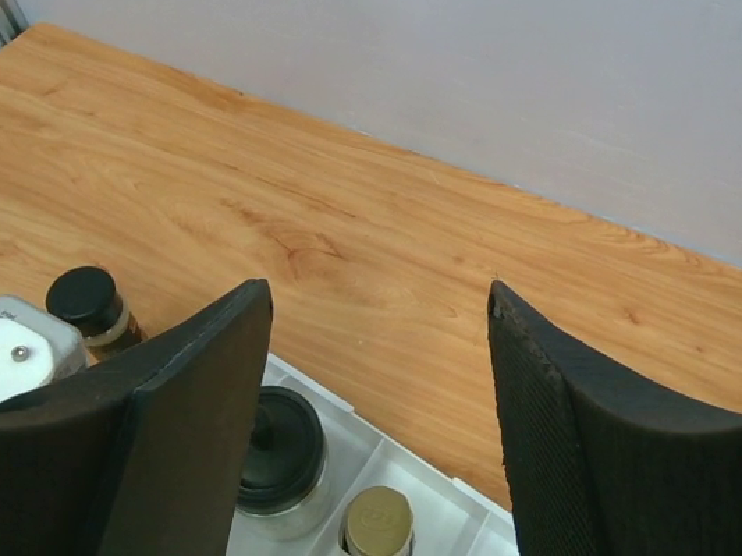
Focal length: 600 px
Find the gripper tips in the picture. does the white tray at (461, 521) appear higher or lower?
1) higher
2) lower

2

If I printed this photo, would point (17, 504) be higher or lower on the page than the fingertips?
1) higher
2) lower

2

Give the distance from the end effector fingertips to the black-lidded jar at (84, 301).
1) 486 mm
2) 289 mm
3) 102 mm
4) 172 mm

2

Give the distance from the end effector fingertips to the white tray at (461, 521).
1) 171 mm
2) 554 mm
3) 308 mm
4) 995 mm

3

